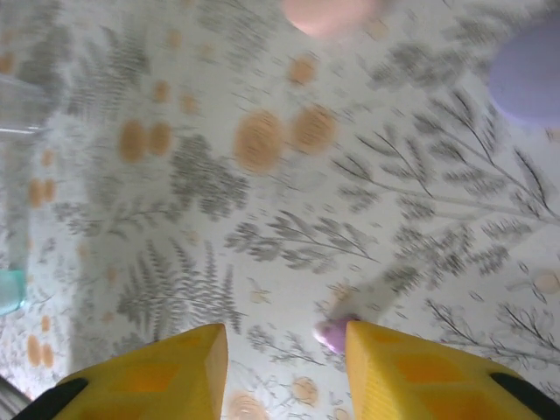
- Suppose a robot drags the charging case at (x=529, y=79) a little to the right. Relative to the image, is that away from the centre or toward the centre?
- away from the centre
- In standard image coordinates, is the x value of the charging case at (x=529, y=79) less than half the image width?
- no
